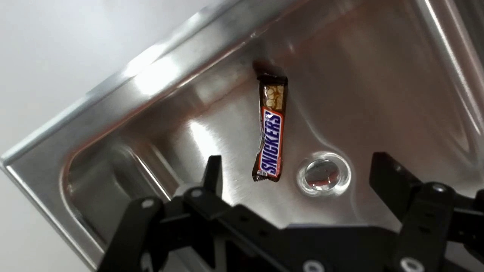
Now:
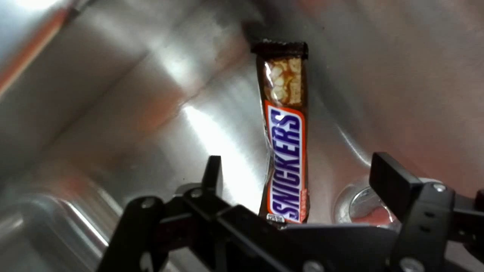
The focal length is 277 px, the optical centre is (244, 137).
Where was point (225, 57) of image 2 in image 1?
[241, 79]
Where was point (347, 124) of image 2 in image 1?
[307, 124]
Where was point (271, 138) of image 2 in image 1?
[264, 127]
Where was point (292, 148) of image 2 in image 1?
[275, 133]
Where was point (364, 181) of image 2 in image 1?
[314, 157]
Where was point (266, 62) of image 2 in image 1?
[265, 86]
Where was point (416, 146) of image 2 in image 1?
[343, 139]
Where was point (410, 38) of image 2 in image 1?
[342, 81]
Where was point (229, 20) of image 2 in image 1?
[246, 62]
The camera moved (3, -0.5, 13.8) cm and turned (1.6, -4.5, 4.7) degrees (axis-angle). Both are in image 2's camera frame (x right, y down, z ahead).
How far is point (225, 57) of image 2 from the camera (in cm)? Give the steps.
Same point in image 1: (241, 79)
Lens distortion: small
With the camera's turn undone = (241, 79) rotated by (-1.6, 4.5, -4.7) degrees = (258, 86)
Shift in x = 258 - 225 = 33 px
Pixels from centre = 258 - 244 = 14 px
Depth = (focal length × move right - pixels from centre × move ahead) / shift = (277 × 3 - 14 × 13.8) / 33 = (831 - 193.2) / 33 = 637.8 / 33 = 19.3 cm
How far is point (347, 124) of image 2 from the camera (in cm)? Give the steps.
Same point in image 1: (307, 124)
Lens distortion: small
With the camera's turn undone = (307, 124) rotated by (-1.6, 4.5, -4.7) degrees = (329, 125)
Shift in x = 329 - 347 = -18 px
Pixels from centre = 329 - 244 = 85 px
Depth = (focal length × move right - pixels from centre × move ahead) / shift = (277 × 3 - 85 × 13.8) / (-18) = (831 - 1173) / (-18) = -342 / (-18) = 19.0 cm
